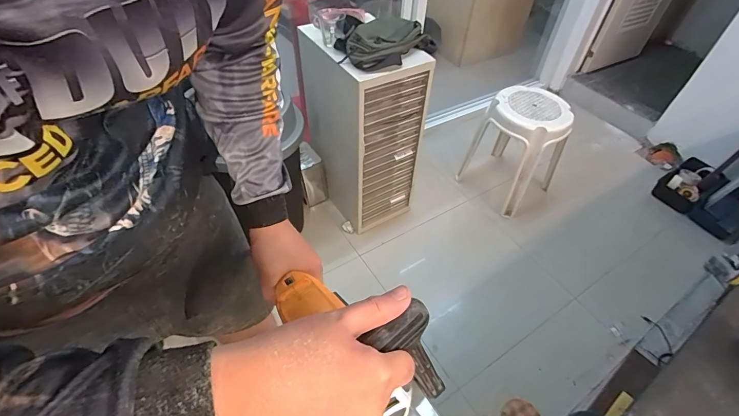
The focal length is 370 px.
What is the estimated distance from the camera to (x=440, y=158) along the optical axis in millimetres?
1763

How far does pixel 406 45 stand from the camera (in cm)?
115.1

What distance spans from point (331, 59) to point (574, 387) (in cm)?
131.7

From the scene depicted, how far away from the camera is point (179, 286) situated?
51.8 centimetres

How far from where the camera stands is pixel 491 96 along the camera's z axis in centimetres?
157.2

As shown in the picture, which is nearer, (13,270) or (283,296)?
(13,270)

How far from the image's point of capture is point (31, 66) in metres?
0.190

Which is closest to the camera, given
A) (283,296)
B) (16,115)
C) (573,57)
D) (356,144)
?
(16,115)

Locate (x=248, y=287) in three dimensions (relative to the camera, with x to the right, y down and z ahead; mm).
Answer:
(-223, 147, 699)

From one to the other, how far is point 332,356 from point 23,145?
0.208 meters

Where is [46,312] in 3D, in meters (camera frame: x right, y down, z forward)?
(-0.280, 0.091, 0.334)

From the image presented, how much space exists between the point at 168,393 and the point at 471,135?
1.612 meters

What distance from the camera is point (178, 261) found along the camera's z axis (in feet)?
1.663

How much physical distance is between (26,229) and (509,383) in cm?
137.0

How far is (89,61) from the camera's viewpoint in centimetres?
20.6

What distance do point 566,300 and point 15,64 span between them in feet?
5.260

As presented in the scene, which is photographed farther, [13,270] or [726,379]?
[726,379]

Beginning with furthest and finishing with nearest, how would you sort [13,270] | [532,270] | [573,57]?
[573,57]
[532,270]
[13,270]

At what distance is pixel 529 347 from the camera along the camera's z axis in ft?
4.326

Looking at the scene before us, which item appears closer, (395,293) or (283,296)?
(395,293)

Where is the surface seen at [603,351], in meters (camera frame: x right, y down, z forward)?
(0.833, 0.509, 1.277)

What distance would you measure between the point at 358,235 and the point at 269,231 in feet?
3.508

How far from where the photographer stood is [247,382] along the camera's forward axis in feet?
0.731
